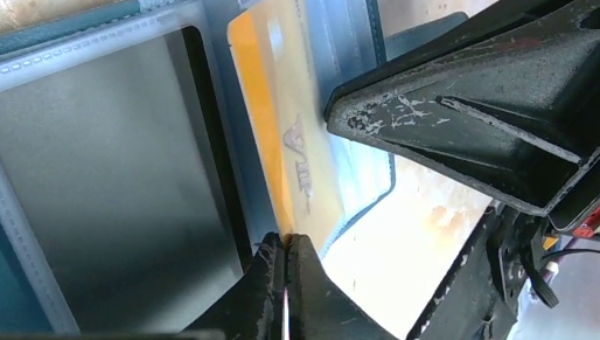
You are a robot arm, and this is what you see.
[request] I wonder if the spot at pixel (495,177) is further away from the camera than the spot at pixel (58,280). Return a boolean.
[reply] True
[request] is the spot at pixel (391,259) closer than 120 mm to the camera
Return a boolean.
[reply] False
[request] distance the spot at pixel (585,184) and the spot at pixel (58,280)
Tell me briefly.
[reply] I'd say 154 mm.
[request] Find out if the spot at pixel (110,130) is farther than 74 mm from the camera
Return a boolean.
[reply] True
